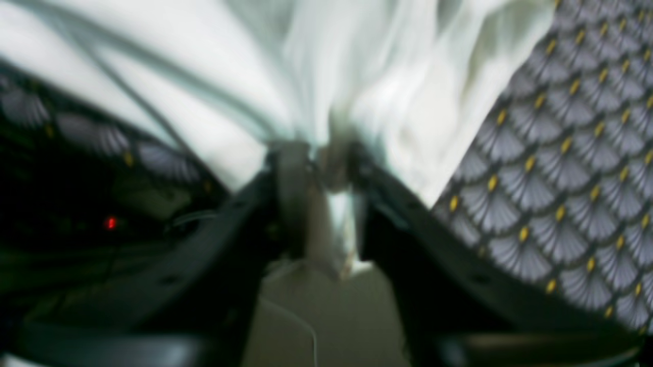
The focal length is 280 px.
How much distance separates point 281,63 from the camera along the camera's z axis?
0.113 meters

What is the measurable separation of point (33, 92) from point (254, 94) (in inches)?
4.33

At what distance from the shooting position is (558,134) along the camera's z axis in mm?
157

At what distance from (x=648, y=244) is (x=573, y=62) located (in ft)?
0.369

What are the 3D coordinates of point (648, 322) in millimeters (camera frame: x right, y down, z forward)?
(170, 73, 143)

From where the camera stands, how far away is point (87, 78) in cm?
11.3

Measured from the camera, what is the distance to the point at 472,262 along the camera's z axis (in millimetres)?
60

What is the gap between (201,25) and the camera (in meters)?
0.109

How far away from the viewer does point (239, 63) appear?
0.111m

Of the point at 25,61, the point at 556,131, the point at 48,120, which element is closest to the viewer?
the point at 25,61

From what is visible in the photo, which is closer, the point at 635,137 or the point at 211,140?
the point at 211,140

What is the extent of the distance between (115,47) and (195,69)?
0.110ft

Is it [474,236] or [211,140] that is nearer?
[211,140]

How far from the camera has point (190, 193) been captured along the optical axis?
0.446ft

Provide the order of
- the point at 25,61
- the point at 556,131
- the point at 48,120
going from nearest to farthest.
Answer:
the point at 25,61 → the point at 48,120 → the point at 556,131

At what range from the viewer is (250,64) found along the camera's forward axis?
0.112 meters

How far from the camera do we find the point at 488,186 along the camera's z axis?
14.7 centimetres

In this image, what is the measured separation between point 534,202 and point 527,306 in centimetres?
12.4

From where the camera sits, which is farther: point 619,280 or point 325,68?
point 619,280

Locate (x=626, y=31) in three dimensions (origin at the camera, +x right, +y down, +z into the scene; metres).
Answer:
(0.194, -0.099, 0.177)

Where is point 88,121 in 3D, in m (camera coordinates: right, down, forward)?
(-0.111, -0.029, 0.129)

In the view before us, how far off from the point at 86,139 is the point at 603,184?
0.886 feet

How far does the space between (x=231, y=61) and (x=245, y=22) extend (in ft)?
0.055
